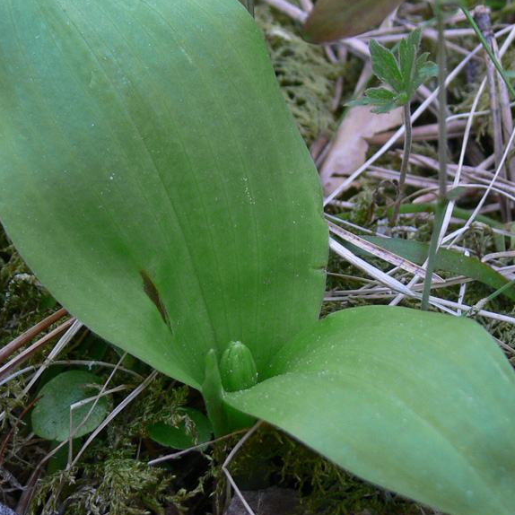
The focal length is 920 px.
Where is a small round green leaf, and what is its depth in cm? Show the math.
Position in the image: (62, 403)
Edge pixels: (36, 433), (101, 379)
Size in the image = √((101 − 36)² + (433 − 379)²) = 85 px
Real size ≈ 2.2 cm
Distance = focal length × real size ÷ size in the image = 920 × 2.2 ÷ 85 = 23.8 cm
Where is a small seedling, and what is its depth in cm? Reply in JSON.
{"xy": [219, 234], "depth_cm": 21.1}
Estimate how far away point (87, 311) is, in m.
0.202
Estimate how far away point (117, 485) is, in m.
0.217
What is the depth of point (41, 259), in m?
0.200
